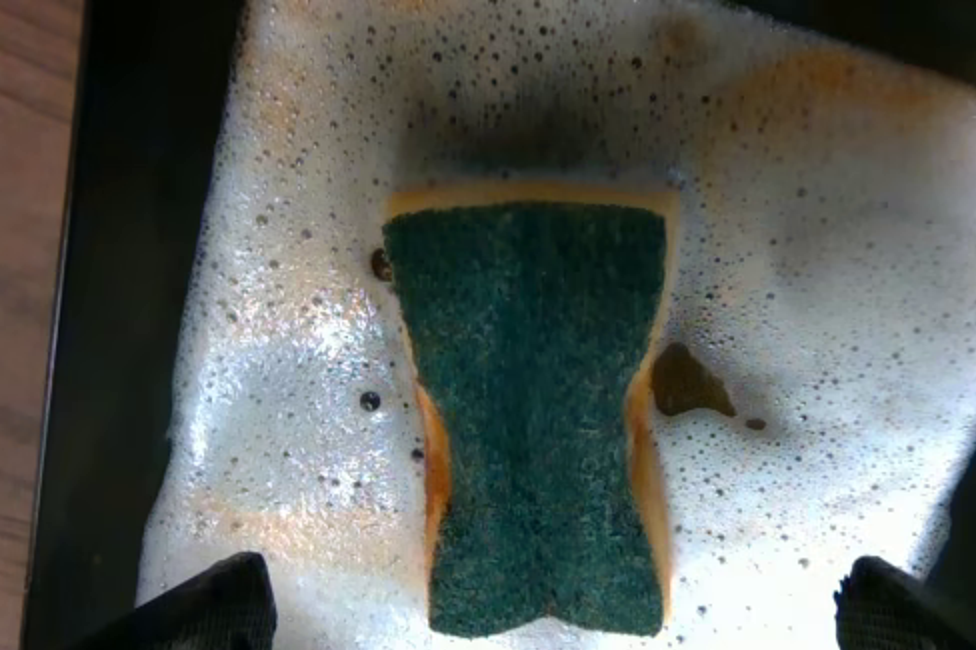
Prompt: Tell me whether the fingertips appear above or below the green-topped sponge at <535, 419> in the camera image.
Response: below

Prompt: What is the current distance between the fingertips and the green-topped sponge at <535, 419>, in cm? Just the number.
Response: 3.5

